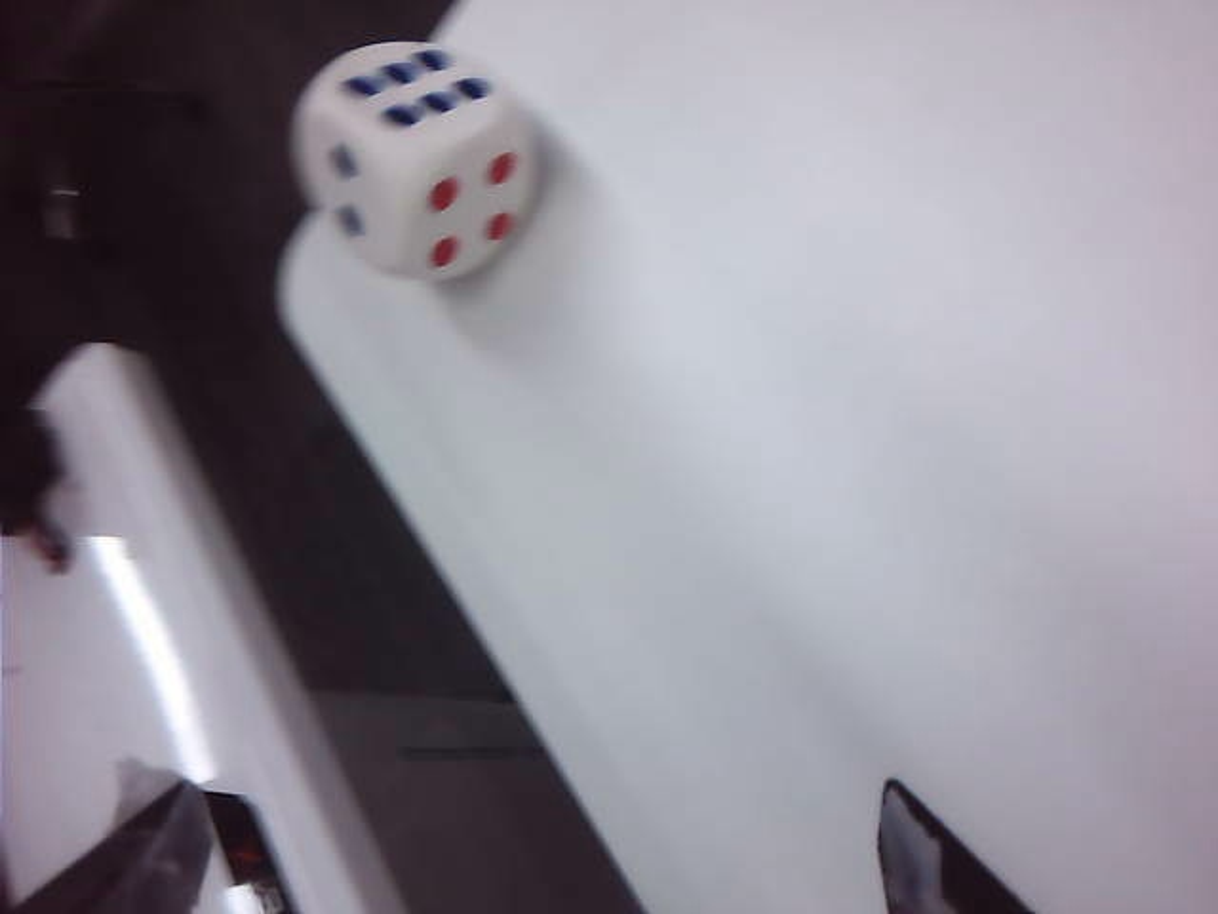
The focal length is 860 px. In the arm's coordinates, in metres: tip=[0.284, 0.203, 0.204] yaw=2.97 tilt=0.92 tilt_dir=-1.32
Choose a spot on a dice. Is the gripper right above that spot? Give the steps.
Dice: at (417, 157)
Going straight down, the gripper lands at: (940, 729)
Offset right in the image ≈ -0.178 m
Offset up in the image ≈ 0.227 m
Image right, in the arm's axes = (cos(yaw), sin(yaw)) = (cos(2.97), sin(2.97)) = (-0.985, 0.171)
Image up, in the arm's axes = (-sin(yaw), cos(yaw)) = (-0.171, -0.985)
Move = offset right * image right + offset up * image up = -0.178 * (-0.985, 0.171) + 0.227 * (-0.171, -0.985) = (0.137, -0.254) m
Goal = tip + move = (0.284, 0.203) + (0.137, -0.254) = (0.421, -0.051) m
Length of the move = sqrt(0.137^2 + (-0.254)^2) = 0.289 m
Lined up (within 0.02 m)? 0.289 >= 0.02, so no
